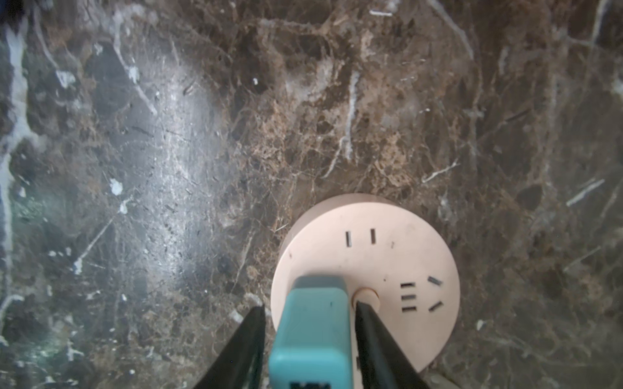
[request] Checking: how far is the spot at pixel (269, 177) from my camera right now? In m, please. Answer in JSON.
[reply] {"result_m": 0.135}
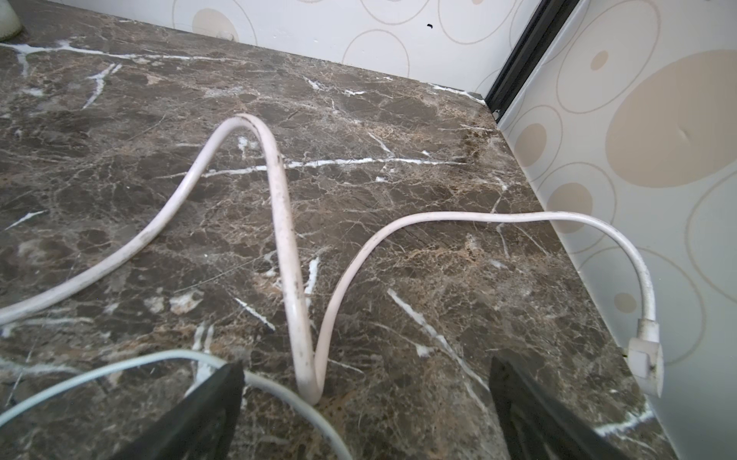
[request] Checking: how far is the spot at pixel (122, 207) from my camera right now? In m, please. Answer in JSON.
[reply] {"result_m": 0.172}
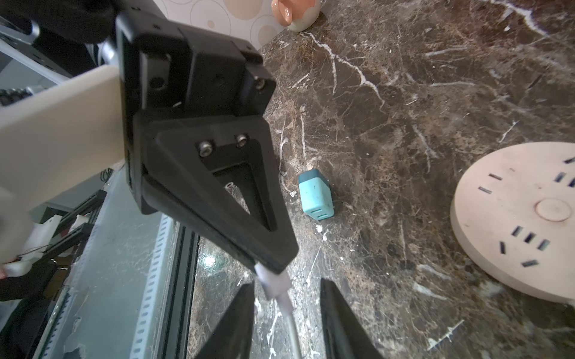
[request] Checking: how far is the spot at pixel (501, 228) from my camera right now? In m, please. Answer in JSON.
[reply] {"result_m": 0.141}
